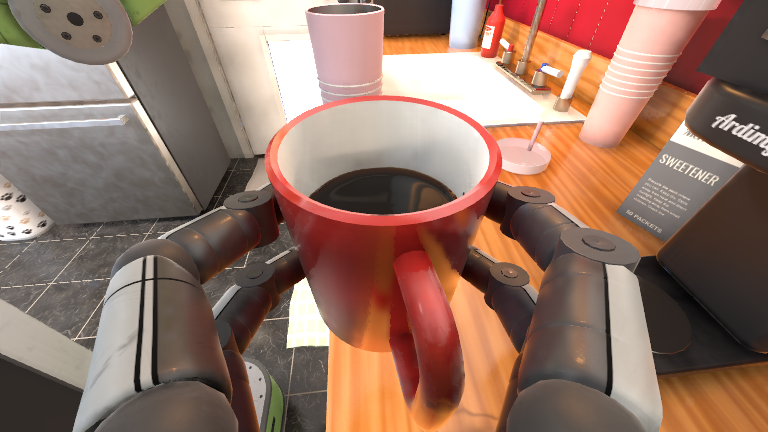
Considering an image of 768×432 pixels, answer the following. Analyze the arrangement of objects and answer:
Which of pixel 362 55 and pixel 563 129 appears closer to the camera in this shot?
pixel 362 55

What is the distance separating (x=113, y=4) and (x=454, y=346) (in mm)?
499

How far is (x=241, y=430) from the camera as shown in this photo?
0.07 meters

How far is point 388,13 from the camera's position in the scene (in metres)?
1.22

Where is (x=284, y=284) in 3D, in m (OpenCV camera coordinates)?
(-0.044, 0.030, 0.127)

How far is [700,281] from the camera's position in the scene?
289 mm

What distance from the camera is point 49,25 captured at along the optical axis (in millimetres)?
308

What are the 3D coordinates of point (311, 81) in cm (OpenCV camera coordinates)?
(-49.9, -92.5, 196.2)

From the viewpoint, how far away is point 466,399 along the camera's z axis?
0.25 metres

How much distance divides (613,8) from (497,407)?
88.1cm

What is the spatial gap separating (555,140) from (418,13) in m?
0.98

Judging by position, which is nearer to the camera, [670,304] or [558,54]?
[670,304]

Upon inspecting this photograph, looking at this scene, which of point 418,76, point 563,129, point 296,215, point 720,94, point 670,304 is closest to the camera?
point 296,215

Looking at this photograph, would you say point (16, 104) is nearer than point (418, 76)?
No

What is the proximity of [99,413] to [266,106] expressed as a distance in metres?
2.29

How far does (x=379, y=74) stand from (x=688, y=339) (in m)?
0.43

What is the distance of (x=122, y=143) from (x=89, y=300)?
2.486ft

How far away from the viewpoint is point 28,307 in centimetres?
132.0

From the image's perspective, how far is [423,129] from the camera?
130 millimetres

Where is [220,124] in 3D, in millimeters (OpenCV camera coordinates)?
(-1187, -664, 2069)

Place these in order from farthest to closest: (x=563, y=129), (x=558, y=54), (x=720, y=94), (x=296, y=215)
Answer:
(x=558, y=54) > (x=563, y=129) > (x=720, y=94) > (x=296, y=215)

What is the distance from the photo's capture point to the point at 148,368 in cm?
4.3

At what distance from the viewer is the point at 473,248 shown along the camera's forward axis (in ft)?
0.46
